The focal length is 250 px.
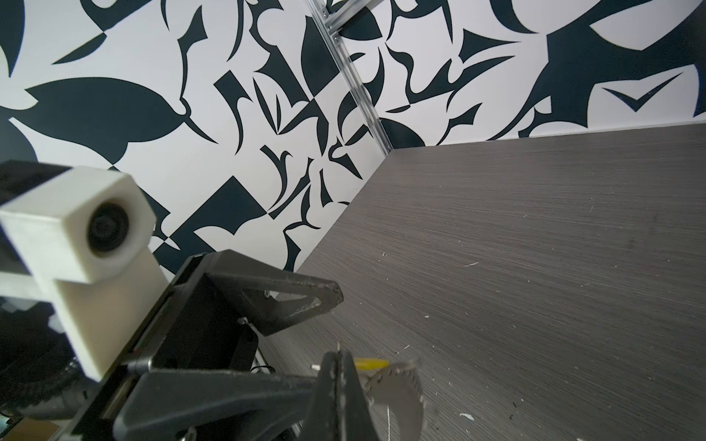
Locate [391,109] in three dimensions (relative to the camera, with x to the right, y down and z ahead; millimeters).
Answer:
(179, -347, 809)

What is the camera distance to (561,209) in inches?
16.12

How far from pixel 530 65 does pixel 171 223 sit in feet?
2.77

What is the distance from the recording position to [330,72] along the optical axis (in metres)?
0.78

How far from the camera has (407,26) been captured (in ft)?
1.96

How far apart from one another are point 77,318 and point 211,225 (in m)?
0.60

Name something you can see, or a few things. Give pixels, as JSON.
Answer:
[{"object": "key", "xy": [397, 393]}]

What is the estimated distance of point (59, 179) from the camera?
0.09 metres

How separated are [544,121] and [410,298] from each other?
472 millimetres

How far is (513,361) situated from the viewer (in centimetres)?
31.6

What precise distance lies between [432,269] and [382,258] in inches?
4.85

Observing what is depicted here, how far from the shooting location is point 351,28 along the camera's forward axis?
2.292 ft

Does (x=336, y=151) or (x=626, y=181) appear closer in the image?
(x=626, y=181)

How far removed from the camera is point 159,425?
92 millimetres

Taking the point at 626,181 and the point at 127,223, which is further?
the point at 626,181

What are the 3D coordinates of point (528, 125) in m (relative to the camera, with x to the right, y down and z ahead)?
(0.441, -0.210, 0.567)

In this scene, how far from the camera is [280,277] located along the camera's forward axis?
0.472ft

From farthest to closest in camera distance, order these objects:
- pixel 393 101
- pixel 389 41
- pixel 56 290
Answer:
pixel 393 101 → pixel 389 41 → pixel 56 290
